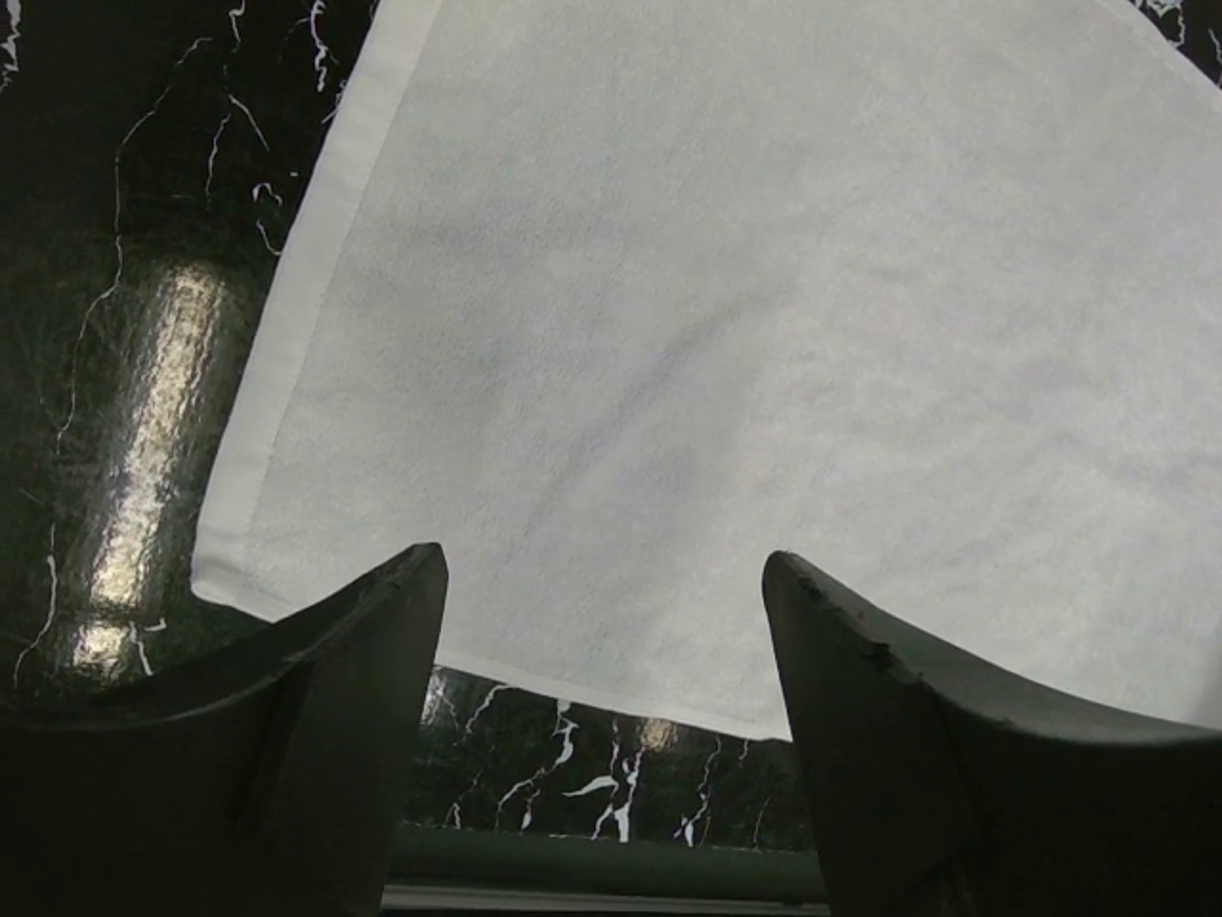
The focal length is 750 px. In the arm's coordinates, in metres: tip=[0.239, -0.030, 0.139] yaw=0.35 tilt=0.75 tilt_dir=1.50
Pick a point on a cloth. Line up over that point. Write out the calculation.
Cloth: at (659, 295)
Going straight down, the gripper lands at: (481, 451)
Error right in the image ≈ 0.068 m
Error up in the image ≈ 0.057 m
Image right, in the arm's axes = (cos(yaw), sin(yaw)) = (cos(0.35), sin(0.35)) = (0.939, 0.343)
Image up, in the arm's axes = (-sin(yaw), cos(yaw)) = (-0.343, 0.939)
Move = error right × image right + error up × image up = 0.068 × (0.939, 0.343) + 0.057 × (-0.343, 0.939) = (0.044, 0.077) m
New position = tip + move = (0.239, -0.030) + (0.044, 0.077) = (0.283, 0.047) m
Distance to move = √(0.044² + 0.077²) = 0.089 m
Lined up already (within 0.02 m)? 0.089 ≥ 0.02, so no
